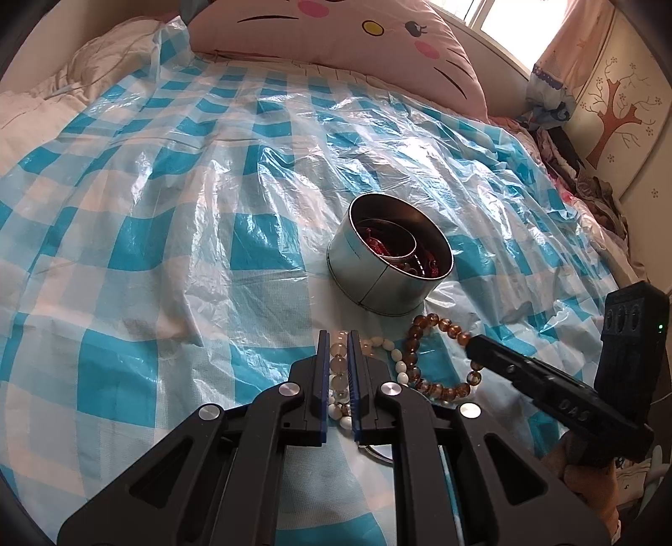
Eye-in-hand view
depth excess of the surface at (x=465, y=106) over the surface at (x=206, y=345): 22.7 inches
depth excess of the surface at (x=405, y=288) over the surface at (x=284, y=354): 1.0 inches
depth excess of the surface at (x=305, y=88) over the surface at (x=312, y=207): 10.8 inches
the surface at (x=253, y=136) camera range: 10.8 inches
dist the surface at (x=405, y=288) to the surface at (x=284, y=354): 3.7 inches
